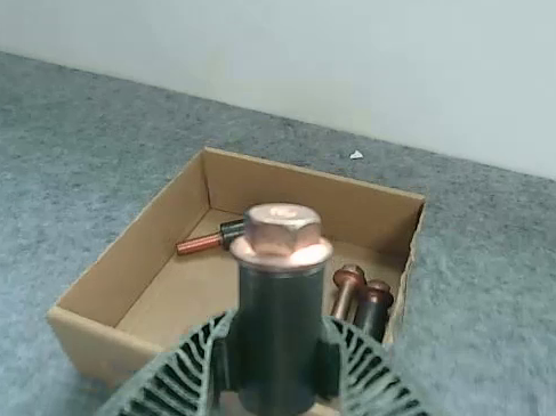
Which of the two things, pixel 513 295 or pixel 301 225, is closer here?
pixel 301 225

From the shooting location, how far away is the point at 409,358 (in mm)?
276

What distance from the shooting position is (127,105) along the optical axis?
1.643 feet

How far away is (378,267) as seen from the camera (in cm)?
32.6

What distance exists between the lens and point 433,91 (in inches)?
15.67

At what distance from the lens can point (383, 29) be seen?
388 mm

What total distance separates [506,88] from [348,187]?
15.3 cm

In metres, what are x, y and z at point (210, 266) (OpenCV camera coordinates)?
(-0.043, 0.037, 0.333)

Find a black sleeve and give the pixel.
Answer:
(276,306)

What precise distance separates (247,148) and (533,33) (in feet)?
0.755

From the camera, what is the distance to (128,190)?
0.401 metres

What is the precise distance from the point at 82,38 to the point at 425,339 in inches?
17.75

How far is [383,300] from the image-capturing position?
0.286 metres

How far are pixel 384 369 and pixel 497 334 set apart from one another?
21.8 centimetres

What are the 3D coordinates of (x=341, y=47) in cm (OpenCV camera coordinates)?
(5.1, -12.8, 41.3)

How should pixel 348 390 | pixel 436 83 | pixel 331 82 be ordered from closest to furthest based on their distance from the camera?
pixel 348 390 < pixel 436 83 < pixel 331 82

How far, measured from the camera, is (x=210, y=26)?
46.0 centimetres
